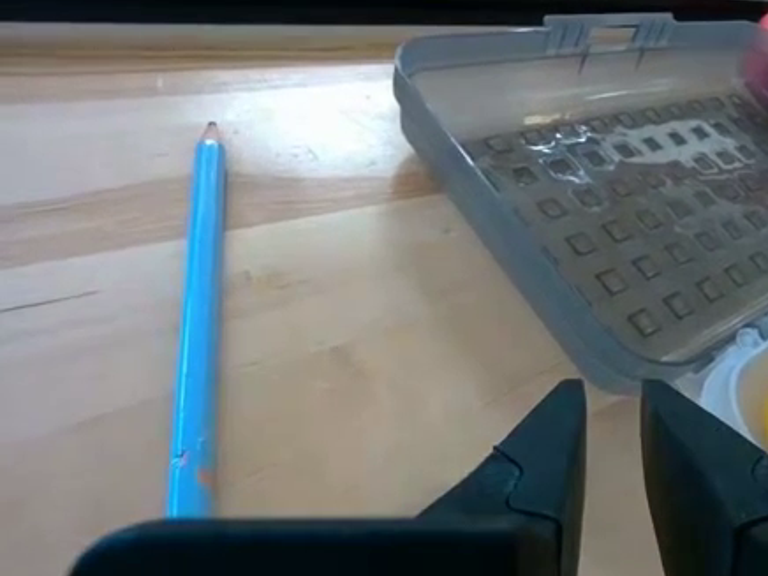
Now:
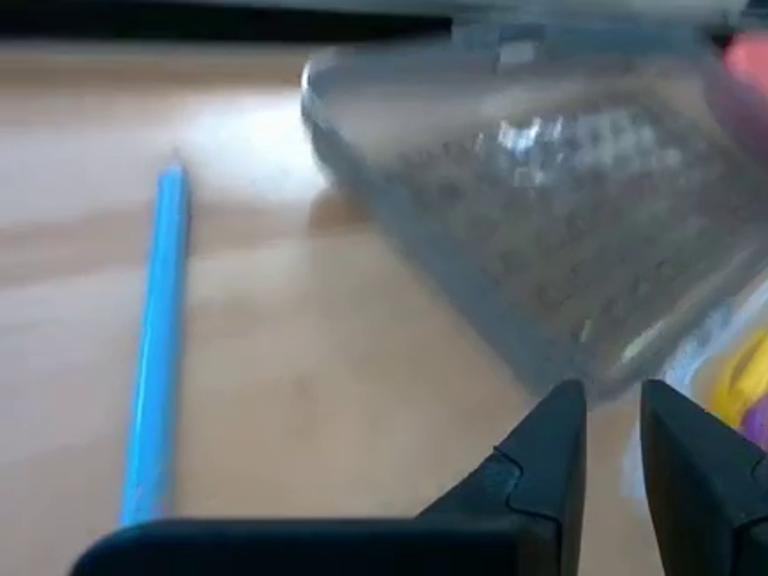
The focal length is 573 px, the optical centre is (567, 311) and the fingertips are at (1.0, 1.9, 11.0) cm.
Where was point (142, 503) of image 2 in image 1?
[185, 473]
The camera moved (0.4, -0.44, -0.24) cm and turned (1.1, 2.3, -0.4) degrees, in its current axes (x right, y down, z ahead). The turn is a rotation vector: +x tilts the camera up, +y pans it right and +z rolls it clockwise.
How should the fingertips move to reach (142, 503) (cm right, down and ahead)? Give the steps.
Match in image 1: (185, 473)
Lens distortion: small, but there's too little parallax to triangulate reliably
Depth by eye ≈ 11.4 cm
Right of the camera ≈ -8.6 cm
Down from the camera ≈ 3.9 cm
From the fingertips = (right, down, depth) - fingertips = (-8.6, 3.9, 11.4) - (1.0, 1.9, 11.0) = (-9.6, 2.0, 0.4) cm
Between the fingers? no
